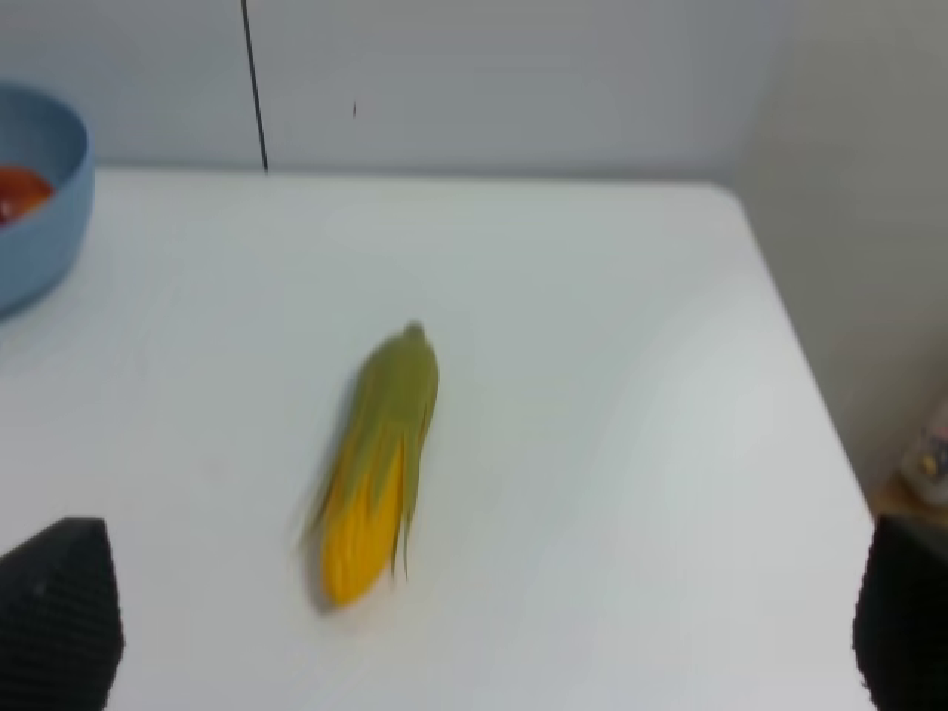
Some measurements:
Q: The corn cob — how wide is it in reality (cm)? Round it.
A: Around 5 cm across.
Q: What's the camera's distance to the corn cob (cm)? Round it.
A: About 48 cm.
